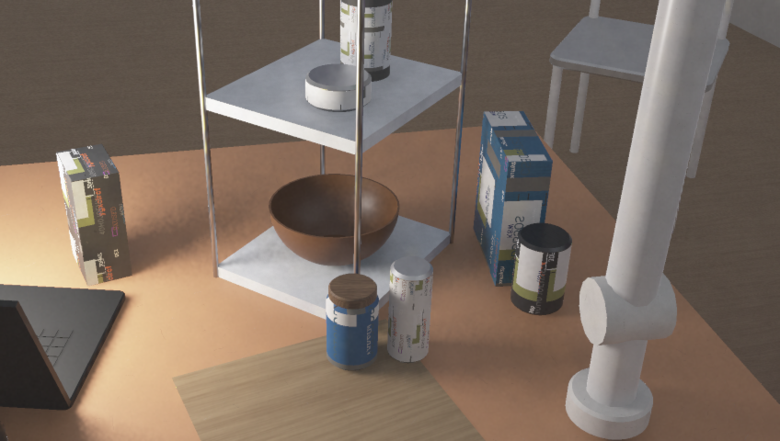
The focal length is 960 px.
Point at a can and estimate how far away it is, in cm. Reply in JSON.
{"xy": [540, 268], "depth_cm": 128.2}
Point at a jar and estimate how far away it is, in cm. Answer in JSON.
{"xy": [352, 322], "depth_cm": 116.3}
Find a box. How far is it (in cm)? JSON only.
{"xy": [95, 213], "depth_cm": 130.3}
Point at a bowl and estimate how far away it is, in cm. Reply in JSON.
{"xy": [332, 217], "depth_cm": 146.7}
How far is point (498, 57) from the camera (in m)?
3.901
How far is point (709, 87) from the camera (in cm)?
251.3
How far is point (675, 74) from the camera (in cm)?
89.6
